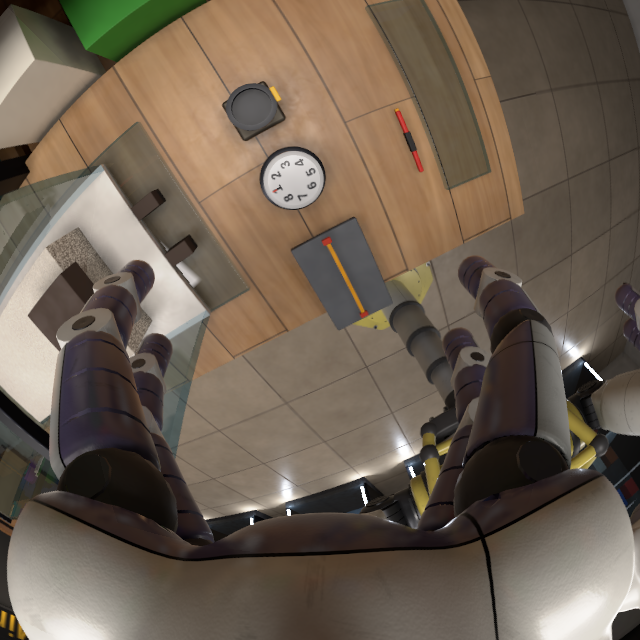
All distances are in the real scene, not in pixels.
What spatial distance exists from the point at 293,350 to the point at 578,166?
2.36 m

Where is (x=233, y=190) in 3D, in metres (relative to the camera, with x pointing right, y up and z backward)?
(-0.155, 0.233, -0.489)

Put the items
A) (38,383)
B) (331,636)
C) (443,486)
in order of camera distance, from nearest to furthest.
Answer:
(331,636), (443,486), (38,383)

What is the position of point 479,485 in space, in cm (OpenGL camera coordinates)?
(3.4, -3.6, -5.1)

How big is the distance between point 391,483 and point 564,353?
8.049 ft

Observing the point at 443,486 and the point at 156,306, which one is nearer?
the point at 443,486

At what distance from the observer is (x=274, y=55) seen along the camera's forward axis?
0.36m

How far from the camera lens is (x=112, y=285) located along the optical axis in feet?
0.43

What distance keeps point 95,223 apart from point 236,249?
0.30m

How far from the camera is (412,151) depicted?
480 millimetres

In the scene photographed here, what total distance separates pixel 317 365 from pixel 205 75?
1699 mm

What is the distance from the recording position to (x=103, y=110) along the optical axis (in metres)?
0.35

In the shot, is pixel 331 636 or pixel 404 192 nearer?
pixel 331 636

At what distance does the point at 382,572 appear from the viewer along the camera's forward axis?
27 mm

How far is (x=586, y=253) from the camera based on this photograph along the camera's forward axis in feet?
5.67

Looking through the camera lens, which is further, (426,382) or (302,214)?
(426,382)

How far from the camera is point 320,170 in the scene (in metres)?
0.45

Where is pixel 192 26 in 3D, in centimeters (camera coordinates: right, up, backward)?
(-21.8, 50.2, -30.1)

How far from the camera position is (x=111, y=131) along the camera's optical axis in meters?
0.38

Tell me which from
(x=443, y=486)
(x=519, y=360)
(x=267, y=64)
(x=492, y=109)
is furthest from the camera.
(x=492, y=109)

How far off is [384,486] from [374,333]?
2.38 metres

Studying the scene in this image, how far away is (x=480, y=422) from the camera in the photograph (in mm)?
70

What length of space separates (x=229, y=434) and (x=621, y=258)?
3991 millimetres
